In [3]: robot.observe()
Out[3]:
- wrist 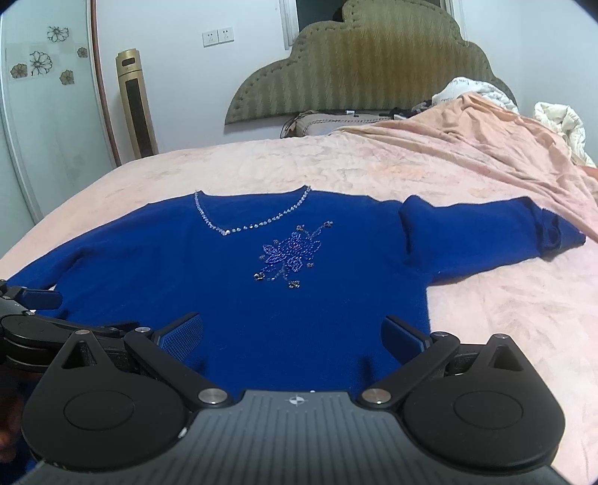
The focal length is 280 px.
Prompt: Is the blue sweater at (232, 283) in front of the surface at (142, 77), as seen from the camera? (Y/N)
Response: Y

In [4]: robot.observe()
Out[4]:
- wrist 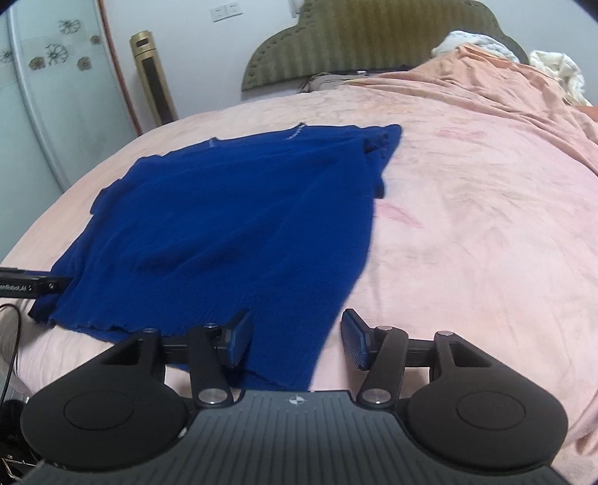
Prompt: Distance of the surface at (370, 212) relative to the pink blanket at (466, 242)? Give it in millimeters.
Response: around 82mm

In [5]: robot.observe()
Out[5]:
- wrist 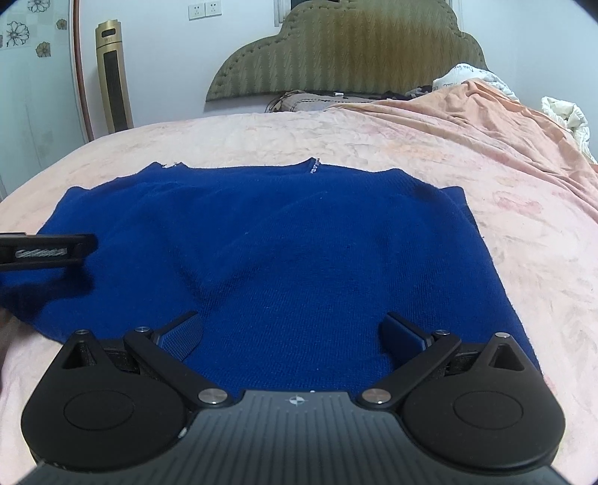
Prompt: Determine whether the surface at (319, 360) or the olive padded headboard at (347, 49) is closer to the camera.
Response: the surface at (319, 360)

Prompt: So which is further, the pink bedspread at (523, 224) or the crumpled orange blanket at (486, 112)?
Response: the crumpled orange blanket

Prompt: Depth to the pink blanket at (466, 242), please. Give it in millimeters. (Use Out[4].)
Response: around 177mm

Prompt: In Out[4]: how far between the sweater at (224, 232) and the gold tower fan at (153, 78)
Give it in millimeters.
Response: around 1434mm

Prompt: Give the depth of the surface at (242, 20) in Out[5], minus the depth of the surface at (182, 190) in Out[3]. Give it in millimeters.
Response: 553mm

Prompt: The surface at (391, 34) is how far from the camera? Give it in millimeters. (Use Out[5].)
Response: around 1129mm

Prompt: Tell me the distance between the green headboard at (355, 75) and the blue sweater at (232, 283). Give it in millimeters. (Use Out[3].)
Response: around 1515mm

